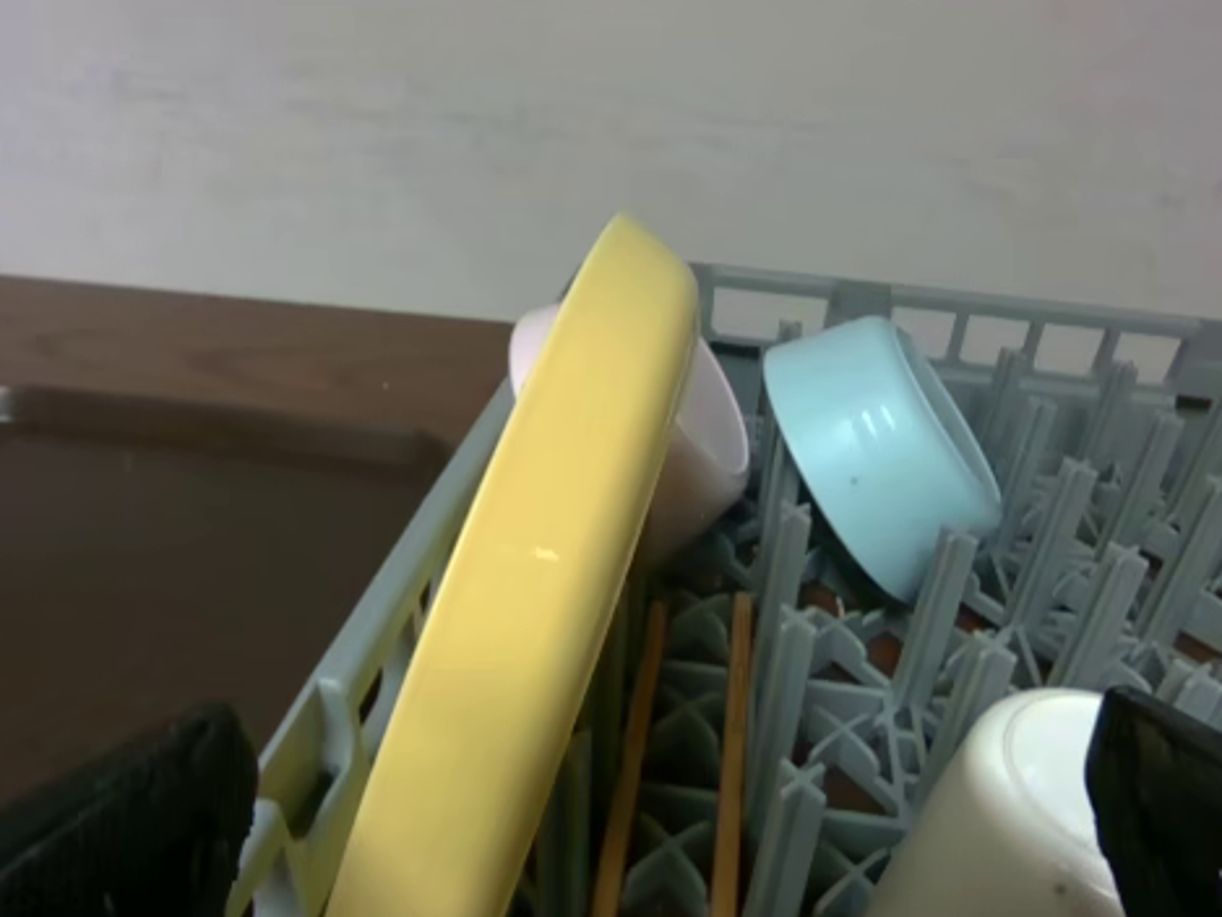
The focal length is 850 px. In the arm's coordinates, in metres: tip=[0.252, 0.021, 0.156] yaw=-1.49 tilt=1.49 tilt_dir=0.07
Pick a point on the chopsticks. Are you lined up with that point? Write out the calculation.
Chopsticks: at (728, 748)
Where the gripper would land, going straight down: below the image
Offset right in the image ≈ 0.031 m
Offset up in the image ≈ 0.130 m
Image right, in the arm's axes = (cos(yaw), sin(yaw)) = (cos(-1.49), sin(-1.49)) = (0.081, -0.997)
Image up, in the arm's axes = (-sin(yaw), cos(yaw)) = (0.997, 0.081)
Move = offset right × image right + offset up × image up = 0.031 × (0.081, -0.997) + 0.130 × (0.997, 0.081) = (0.132, -0.020) m
New position = tip + move = (0.252, 0.021) + (0.132, -0.020) = (0.384, 0.001) m
Distance to move = √(0.132² + (-0.020)²) = 0.134 m
Lined up (within 0.02 m)? 0.134 ≥ 0.02, so no
